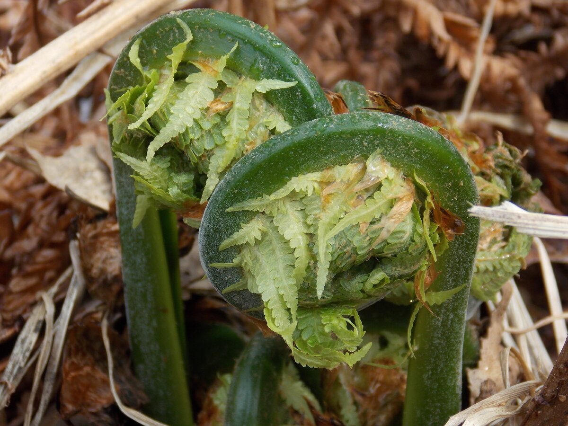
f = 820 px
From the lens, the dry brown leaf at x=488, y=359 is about 123 mm away.
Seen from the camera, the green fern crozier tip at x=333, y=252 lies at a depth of 92 mm.
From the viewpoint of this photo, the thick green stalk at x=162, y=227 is 118 mm away.
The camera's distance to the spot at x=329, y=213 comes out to 91 mm.
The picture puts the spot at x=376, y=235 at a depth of 92 mm.
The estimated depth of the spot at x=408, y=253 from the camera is 94 mm.
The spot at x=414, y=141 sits 91 mm from the camera.
